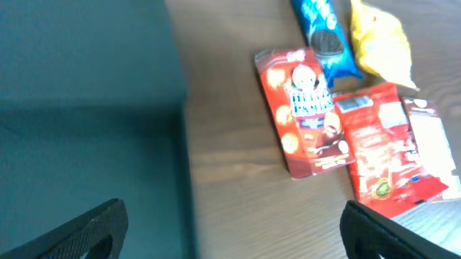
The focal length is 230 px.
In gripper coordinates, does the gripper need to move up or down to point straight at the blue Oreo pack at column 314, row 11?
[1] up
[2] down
1
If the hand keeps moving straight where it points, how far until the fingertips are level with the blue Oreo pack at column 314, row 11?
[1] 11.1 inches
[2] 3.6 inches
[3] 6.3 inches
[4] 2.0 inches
1
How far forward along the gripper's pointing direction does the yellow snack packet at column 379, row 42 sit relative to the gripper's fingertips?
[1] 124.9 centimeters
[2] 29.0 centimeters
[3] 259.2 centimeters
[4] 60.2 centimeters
2
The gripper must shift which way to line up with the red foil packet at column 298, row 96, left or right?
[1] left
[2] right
2
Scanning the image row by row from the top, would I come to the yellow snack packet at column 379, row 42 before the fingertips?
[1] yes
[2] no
1
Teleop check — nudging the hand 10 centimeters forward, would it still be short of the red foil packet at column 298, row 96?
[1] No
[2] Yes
2
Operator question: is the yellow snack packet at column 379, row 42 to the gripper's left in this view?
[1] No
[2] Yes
1
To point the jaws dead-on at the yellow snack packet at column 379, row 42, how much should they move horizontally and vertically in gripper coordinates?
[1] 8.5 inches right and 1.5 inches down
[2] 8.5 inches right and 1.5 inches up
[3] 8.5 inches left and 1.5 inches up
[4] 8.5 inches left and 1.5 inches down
2
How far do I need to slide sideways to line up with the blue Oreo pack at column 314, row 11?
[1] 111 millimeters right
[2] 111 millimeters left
1
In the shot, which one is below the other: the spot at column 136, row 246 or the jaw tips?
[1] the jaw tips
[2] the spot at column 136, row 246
2
